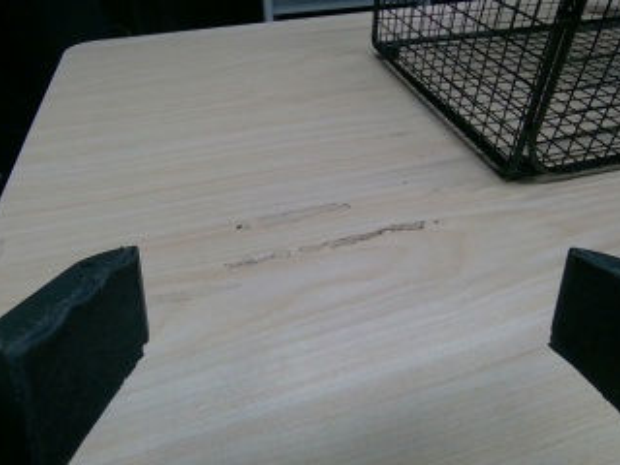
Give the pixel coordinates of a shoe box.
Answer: I can't spot any shoe box.
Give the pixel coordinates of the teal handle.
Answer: I can't answer that: there isn't a teal handle in the photo.
Quick check: how far is the point at (x=256, y=291) from the point at (x=132, y=165), in meters? Answer in a sentence.
Answer: The distance is about 0.13 m.
Work out how far the point at (x=489, y=365) is from the camera's viewpoint. I need it in meters. Tell me briefly.
Answer: Roughly 0.15 m from the viewpoint.
Compute the depth difference, the table at (x=289, y=146) minus the point at (x=560, y=421). I need it in meters. Answer in a sentence.
Answer: It's 0.13 m farther away.
